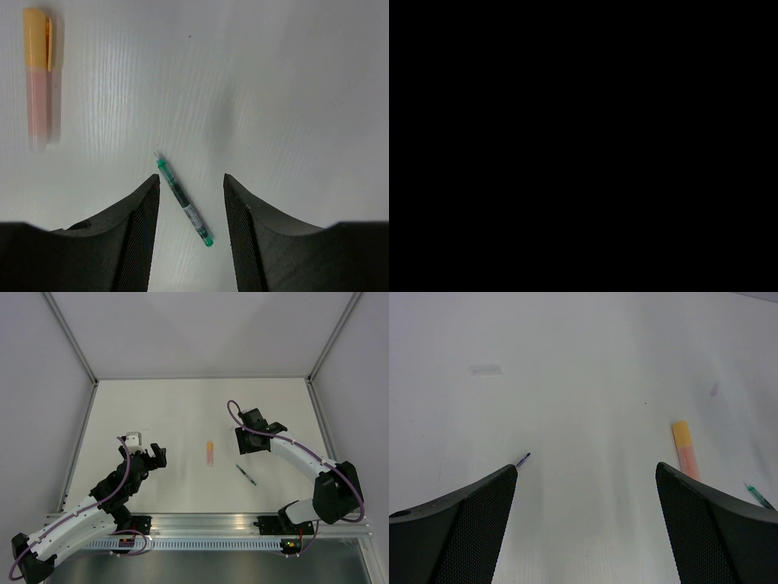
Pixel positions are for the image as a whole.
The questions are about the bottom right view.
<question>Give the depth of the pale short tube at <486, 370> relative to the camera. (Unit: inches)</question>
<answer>13.6 in, roughly.</answer>
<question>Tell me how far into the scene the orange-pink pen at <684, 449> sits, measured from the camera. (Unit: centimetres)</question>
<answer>Maybe 36.8 cm.</answer>
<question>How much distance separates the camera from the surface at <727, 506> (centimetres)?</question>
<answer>Roughly 8.1 cm.</answer>
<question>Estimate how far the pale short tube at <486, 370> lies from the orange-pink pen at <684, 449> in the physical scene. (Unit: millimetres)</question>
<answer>Estimated: 321 mm.</answer>
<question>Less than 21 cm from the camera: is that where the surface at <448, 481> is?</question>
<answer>No</answer>
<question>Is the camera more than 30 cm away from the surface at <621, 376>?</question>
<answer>Yes</answer>
